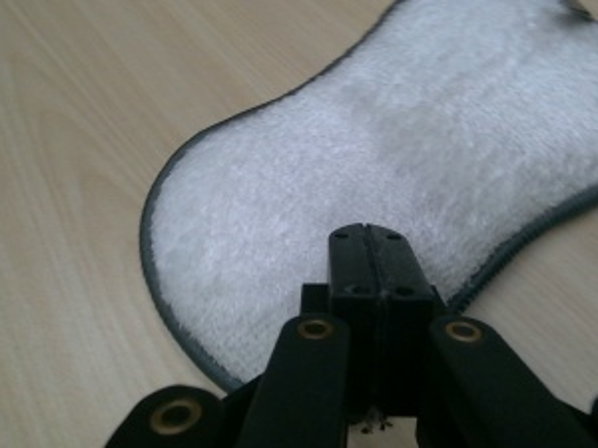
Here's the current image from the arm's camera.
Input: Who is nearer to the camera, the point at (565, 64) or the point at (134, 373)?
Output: the point at (134, 373)
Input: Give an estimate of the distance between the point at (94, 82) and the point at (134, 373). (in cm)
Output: 12.5 centimeters
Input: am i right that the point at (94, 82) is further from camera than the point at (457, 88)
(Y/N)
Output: Y
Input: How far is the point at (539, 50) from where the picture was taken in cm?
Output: 15.7 centimeters
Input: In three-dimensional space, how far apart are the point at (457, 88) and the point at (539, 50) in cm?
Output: 3.7 centimeters
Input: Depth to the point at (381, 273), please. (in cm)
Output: 8.1 centimeters
